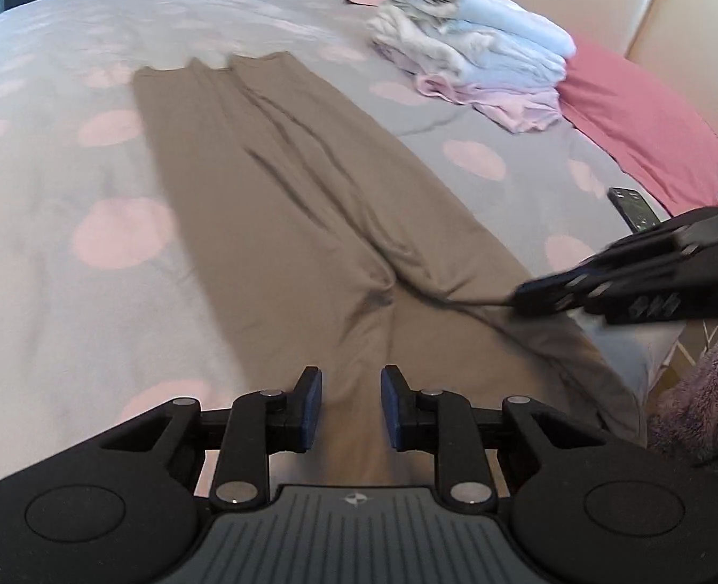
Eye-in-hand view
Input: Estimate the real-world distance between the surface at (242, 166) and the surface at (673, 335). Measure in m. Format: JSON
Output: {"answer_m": 0.428}
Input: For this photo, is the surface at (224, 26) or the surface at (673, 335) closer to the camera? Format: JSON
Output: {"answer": "surface at (673, 335)"}
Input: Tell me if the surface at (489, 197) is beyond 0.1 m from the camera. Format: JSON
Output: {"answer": true}
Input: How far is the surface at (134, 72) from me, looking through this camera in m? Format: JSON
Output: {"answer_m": 0.388}
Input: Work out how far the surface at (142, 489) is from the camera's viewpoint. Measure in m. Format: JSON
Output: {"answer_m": 0.055}
